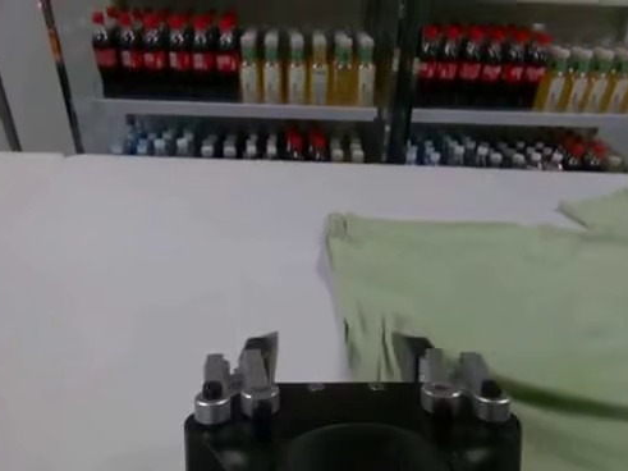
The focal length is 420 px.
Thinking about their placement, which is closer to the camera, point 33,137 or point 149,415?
point 149,415

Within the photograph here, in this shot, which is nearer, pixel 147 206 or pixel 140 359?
pixel 140 359

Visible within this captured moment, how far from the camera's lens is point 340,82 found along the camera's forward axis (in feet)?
4.320

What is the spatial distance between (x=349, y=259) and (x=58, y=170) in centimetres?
48.4

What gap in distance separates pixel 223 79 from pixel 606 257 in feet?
3.756

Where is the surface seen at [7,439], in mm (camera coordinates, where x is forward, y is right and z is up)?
(292, -216, -143)

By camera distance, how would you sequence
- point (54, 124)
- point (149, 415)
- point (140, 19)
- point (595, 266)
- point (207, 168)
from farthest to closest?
1. point (54, 124)
2. point (140, 19)
3. point (207, 168)
4. point (595, 266)
5. point (149, 415)

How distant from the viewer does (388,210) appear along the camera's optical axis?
0.562 meters

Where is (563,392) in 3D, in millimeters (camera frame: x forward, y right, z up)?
(313, 188, -118)

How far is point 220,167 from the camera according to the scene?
66.5cm

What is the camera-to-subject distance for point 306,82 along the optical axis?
51.45 inches

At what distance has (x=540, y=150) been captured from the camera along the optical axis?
4.963ft

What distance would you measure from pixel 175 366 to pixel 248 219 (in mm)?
233

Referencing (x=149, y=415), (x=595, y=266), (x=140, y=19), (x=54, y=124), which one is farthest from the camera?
(x=54, y=124)

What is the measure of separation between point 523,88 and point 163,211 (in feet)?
4.178

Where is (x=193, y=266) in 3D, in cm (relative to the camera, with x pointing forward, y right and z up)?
(45.4, -13.0, -3.4)

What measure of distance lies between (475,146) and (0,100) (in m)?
1.985

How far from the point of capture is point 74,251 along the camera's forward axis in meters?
0.476

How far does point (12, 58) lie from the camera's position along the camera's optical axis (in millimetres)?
1786

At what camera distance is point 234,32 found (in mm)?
1256

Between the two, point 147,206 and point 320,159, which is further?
point 320,159

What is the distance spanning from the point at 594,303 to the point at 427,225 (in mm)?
191

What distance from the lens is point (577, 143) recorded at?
1.486m
